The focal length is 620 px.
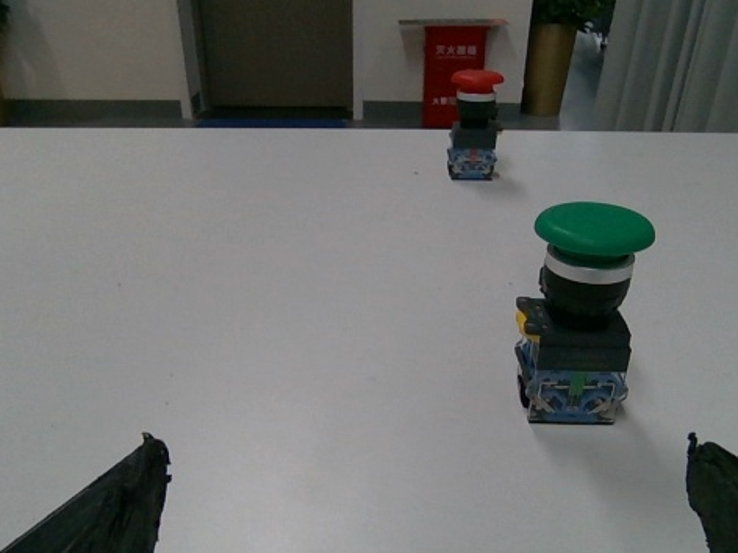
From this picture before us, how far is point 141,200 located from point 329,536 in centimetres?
33.6

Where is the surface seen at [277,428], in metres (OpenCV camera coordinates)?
(-0.036, 0.059, 0.238)

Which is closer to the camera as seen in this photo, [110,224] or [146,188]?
[110,224]

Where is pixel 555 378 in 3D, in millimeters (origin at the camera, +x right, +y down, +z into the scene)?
(67, 37, 223)

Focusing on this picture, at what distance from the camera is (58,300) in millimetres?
327

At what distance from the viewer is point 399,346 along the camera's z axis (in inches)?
11.38

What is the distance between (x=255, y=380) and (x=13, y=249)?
0.712ft

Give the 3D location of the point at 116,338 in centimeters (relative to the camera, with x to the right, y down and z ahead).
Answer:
(-12.1, 3.0, 29.5)

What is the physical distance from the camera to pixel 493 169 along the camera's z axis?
512mm

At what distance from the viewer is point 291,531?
194 millimetres

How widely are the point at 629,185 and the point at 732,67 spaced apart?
940 mm

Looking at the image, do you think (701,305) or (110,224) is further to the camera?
(110,224)

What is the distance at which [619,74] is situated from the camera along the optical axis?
1.800 meters

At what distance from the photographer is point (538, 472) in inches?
8.56

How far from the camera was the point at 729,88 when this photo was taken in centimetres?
121.9

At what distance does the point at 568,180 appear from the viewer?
0.491 m

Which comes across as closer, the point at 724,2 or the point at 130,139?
the point at 130,139

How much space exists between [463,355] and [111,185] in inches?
13.13

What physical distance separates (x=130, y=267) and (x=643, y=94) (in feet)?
5.318

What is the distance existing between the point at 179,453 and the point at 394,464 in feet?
0.263

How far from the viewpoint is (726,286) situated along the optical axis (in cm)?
34.2

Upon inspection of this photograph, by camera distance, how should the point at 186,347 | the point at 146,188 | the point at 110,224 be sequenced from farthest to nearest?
the point at 146,188, the point at 110,224, the point at 186,347

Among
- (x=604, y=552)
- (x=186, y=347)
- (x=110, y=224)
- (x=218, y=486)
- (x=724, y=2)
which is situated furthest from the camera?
(x=724, y=2)
